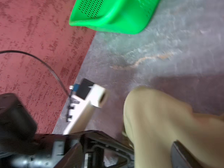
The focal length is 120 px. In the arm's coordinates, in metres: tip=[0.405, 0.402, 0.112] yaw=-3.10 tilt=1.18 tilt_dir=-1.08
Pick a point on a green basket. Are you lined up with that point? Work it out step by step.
Green basket: at (122, 2)
Where the gripper would land if it went straight down: (180, 151)
Gap right in the image ≈ -0.005 m
Gap up in the image ≈ 0.196 m
Image right, in the arm's axes = (cos(yaw), sin(yaw)) = (cos(-3.10), sin(-3.10)) = (-0.999, -0.042)
Image up, in the arm's axes = (-sin(yaw), cos(yaw)) = (0.042, -0.999)
Move = gap right × image right + gap up × image up = -0.005 × (-0.999, -0.042) + 0.196 × (0.042, -0.999) = (0.013, -0.196) m
Target = tip + move = (0.405, 0.402) + (0.013, -0.196) = (0.418, 0.206) m
Distance to move = √(0.013² + (-0.196)²) = 0.196 m
Lined up (within 0.02 m)? 0.196 ≥ 0.02, so no
